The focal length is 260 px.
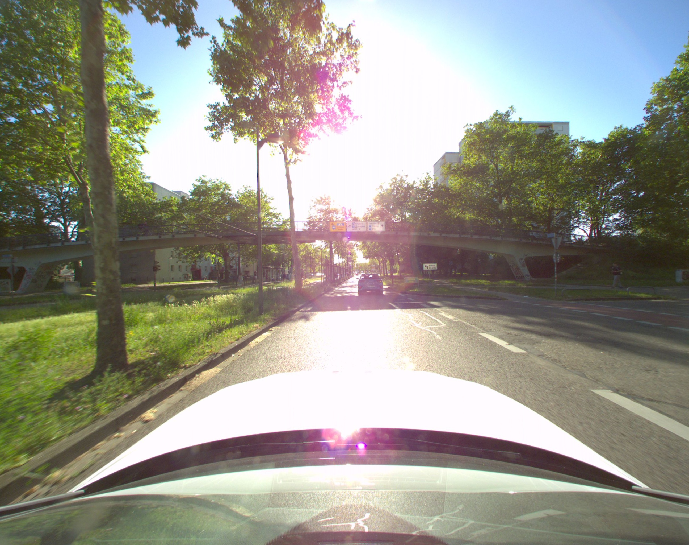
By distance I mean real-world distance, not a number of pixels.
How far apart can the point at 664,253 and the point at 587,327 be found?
29.3m

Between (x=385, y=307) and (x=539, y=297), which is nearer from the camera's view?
(x=385, y=307)

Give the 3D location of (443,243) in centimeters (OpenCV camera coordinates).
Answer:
(1023, -294, 2797)

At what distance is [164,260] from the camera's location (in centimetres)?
4979

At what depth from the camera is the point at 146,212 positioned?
104 feet

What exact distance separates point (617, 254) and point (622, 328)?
2917 cm

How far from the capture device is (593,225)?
3463 cm

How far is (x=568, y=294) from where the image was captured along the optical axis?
13540 millimetres

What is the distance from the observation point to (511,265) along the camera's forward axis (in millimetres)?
29808

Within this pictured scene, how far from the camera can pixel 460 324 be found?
7.24m

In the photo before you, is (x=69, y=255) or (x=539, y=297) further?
(x=69, y=255)

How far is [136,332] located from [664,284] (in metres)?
29.8

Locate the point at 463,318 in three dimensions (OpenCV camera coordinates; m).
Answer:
(3.55, 1.46, 8.02)

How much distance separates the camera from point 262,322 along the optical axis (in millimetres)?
7192

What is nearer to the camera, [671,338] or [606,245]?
[671,338]

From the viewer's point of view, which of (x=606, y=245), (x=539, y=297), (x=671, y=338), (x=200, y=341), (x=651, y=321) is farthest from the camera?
(x=606, y=245)

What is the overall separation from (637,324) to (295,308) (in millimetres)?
10400

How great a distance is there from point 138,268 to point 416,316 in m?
55.7

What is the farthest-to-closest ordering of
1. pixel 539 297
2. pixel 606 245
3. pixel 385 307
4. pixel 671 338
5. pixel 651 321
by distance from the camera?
pixel 606 245 > pixel 539 297 > pixel 385 307 > pixel 651 321 > pixel 671 338

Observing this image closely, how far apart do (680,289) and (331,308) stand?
21.5m

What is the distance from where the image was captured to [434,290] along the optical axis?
17112 millimetres

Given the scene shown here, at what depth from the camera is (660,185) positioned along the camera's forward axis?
22.5 meters

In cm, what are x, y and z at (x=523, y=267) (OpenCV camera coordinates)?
(1926, -35, 2848)
